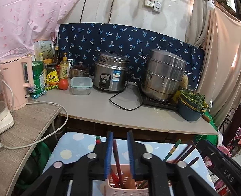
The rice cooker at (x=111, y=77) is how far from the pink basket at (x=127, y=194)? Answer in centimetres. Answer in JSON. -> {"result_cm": 65}
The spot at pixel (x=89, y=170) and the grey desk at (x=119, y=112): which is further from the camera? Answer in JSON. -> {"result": "grey desk at (x=119, y=112)"}
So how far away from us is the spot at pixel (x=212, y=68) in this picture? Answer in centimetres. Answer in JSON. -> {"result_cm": 78}
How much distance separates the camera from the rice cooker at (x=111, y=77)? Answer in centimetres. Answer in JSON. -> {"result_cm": 73}
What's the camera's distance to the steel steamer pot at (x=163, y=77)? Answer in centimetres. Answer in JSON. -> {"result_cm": 64}
